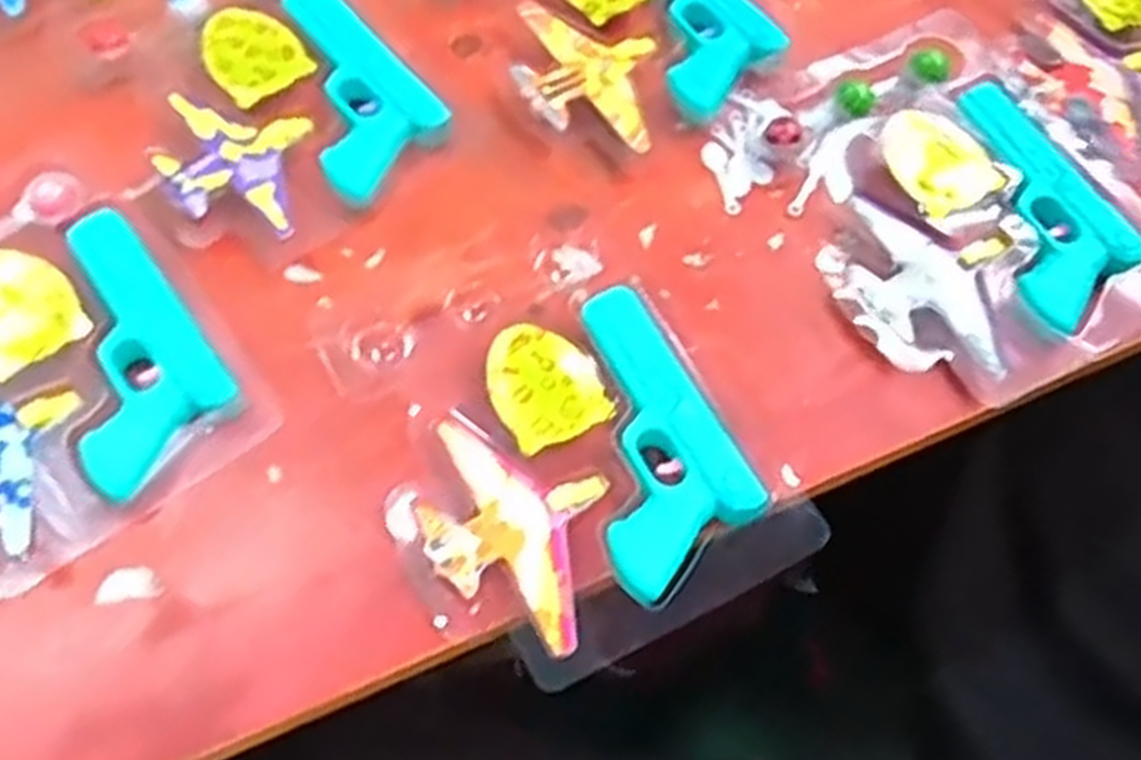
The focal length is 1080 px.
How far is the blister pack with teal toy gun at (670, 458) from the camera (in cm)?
39.7
